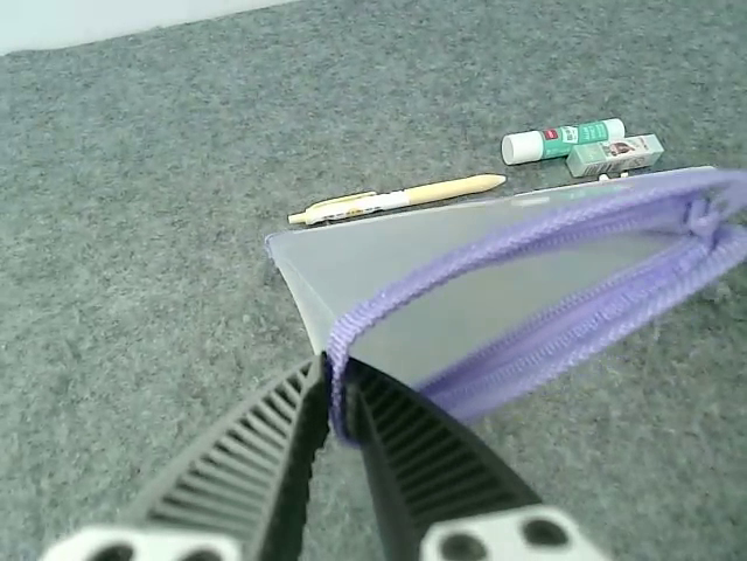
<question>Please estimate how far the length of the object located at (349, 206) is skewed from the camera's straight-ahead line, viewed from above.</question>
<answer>around 76°</answer>
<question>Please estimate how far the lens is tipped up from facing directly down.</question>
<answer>around 31°</answer>
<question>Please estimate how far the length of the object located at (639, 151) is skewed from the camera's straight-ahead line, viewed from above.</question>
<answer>around 79°</answer>
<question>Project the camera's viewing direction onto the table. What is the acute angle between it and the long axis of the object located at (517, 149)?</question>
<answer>around 79°</answer>
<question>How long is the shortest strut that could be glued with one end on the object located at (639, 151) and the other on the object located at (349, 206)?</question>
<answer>around 4.4 cm</answer>
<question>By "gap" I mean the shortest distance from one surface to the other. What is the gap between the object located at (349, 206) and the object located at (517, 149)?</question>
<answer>around 1.2 cm</answer>
